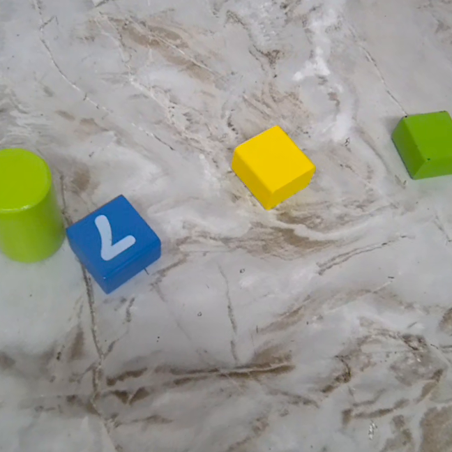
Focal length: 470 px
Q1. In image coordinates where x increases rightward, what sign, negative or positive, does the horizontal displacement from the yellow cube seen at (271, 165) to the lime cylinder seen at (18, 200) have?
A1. negative

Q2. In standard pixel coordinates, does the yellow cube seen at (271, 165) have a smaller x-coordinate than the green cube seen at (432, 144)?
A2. yes

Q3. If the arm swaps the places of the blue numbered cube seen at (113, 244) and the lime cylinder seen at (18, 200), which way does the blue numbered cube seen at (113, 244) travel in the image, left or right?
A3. left

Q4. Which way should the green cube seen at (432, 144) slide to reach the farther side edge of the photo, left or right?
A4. left

